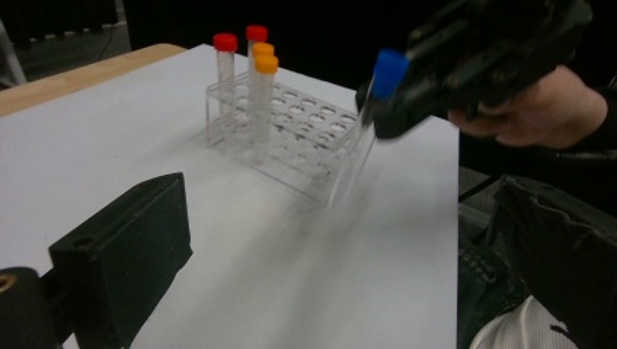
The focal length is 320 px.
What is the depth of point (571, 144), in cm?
26.6
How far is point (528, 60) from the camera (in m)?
0.166
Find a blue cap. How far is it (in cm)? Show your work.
Location: (389, 71)
Endpoints: (380, 98), (396, 51)
Apparent span = √((396 - 380)² + (98 - 51)²) = 50 px
Physical span ≈ 2.5 cm
Depth = focal length · physical span / apparent span = 320 · 2.5 / 50 = 16.0 cm
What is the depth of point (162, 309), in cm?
21.8
